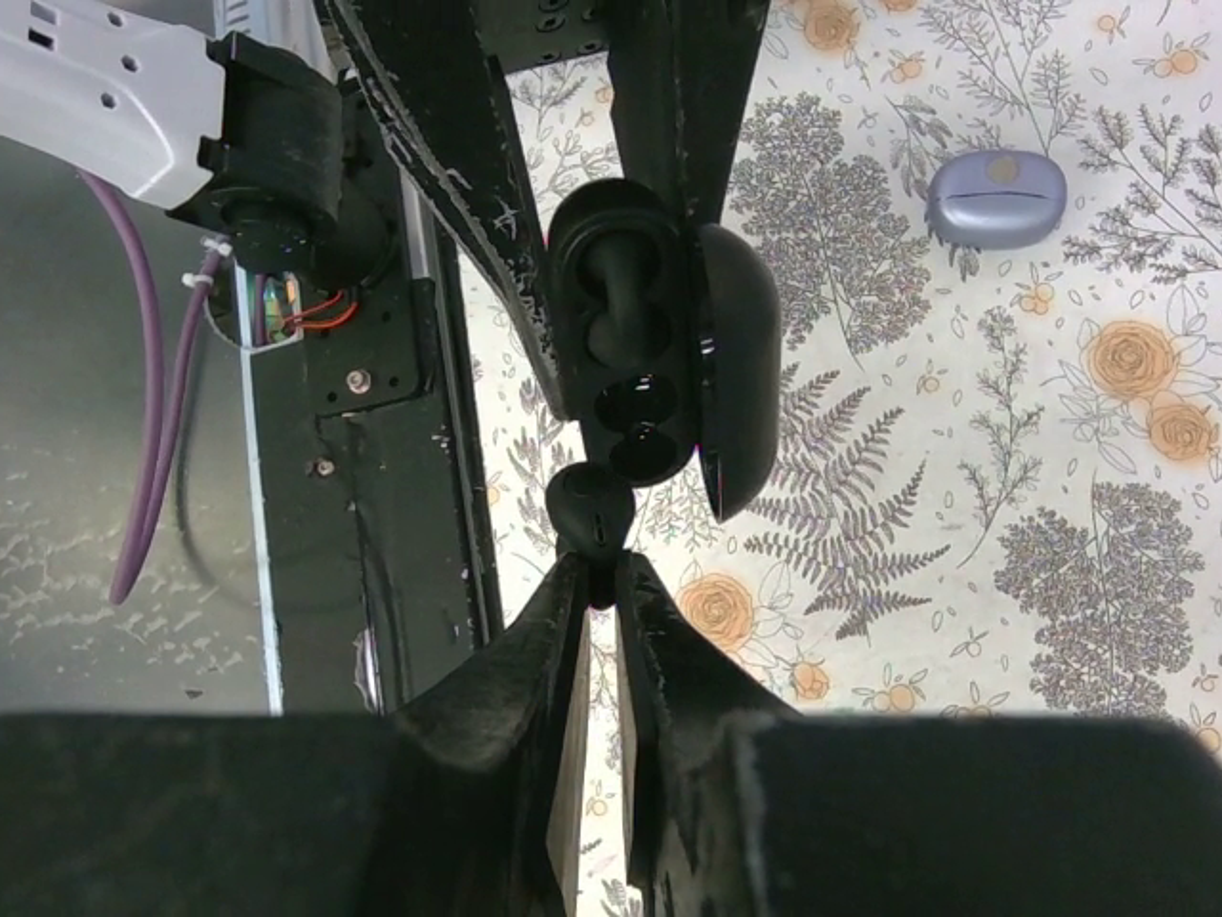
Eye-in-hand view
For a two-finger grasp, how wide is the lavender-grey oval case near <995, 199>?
~6.3 centimeters

